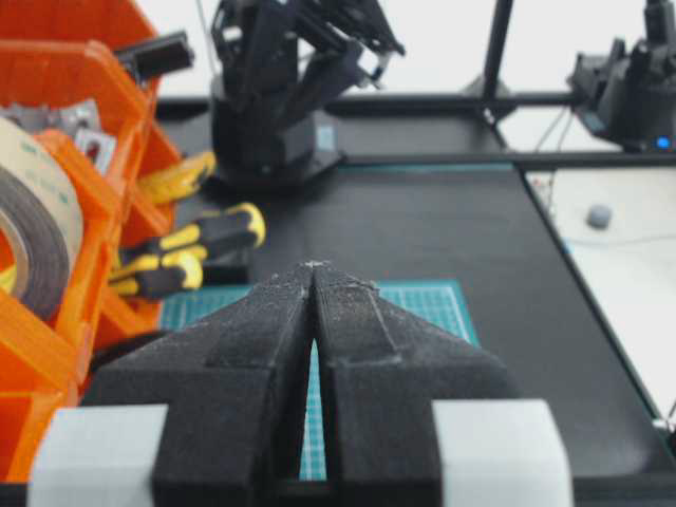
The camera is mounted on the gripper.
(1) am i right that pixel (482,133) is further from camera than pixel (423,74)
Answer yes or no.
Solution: No
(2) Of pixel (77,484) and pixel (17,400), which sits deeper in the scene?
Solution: Pixel (17,400)
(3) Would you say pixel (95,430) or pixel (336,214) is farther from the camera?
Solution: Pixel (336,214)
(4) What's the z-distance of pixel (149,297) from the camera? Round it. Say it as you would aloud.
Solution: Forty centimetres
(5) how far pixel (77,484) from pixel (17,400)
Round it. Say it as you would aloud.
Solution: Nineteen centimetres
